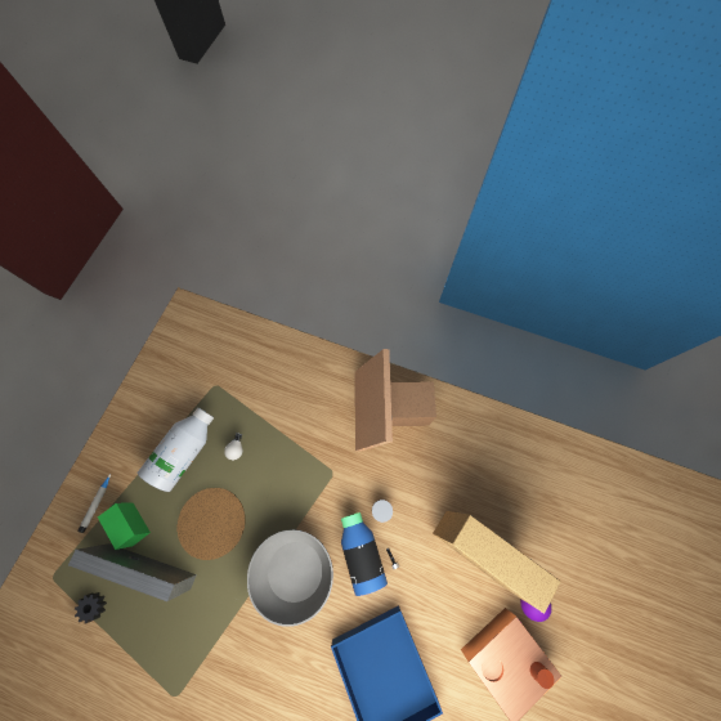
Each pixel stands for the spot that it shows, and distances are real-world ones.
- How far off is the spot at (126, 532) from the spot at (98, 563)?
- 4.7 centimetres
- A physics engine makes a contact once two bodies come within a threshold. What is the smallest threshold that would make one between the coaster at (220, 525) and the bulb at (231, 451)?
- 4.5 centimetres
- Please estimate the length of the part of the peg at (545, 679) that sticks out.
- 2.4 centimetres
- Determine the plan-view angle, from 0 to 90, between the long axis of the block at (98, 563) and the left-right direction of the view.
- 17 deg
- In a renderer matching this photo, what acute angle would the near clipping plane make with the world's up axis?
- 71 deg
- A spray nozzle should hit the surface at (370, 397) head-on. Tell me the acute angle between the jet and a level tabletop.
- 22 deg
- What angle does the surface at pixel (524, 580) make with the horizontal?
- 0 deg
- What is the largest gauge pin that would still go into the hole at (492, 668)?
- 2.8 centimetres
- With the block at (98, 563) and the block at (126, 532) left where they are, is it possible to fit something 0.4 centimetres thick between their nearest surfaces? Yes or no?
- yes
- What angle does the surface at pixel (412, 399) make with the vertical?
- 90 deg
